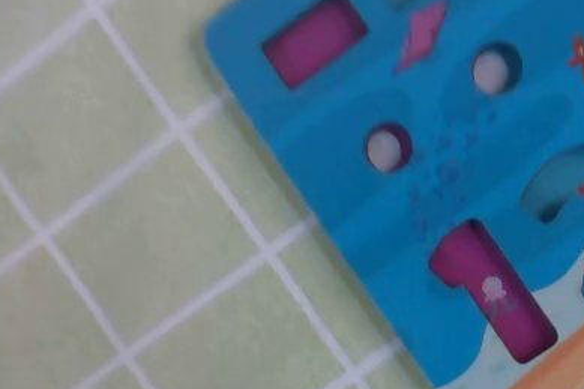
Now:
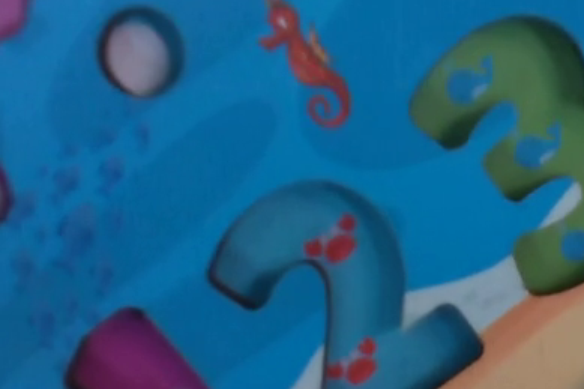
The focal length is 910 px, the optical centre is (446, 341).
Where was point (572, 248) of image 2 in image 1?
out of view
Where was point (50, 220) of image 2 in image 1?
[431, 165]
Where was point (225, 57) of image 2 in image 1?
[545, 72]
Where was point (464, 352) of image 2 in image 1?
out of view
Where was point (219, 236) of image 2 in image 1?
[530, 177]
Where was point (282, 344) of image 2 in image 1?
[562, 245]
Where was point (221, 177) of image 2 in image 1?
[535, 142]
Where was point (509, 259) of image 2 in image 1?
out of view
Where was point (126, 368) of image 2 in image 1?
[465, 257]
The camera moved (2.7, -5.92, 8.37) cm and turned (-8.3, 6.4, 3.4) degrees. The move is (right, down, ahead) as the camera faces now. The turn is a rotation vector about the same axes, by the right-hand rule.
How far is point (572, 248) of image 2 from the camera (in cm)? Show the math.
In image 1: out of view, so can't triangulate
Depth by eye ≈ 14.0 cm
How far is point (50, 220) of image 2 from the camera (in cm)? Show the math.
In image 1: (431, 165)
Lens distortion: small
With the camera's turn undone = (431, 165) rotated by (8.3, -6.4, -3.4) degrees = (311, 25)
Disparity in x = 311 − 50 = 261 px
Pixels from centre = 311 − 446 = -135 px
Depth = (focal length × move right − pixels from centre × move ahead) / disparity = (910 × 2.7 − (-135) × 8.37) / 261 = (2457 − (-1129.95)) / 261 = 3586.95 / 261 = 13.7 cm
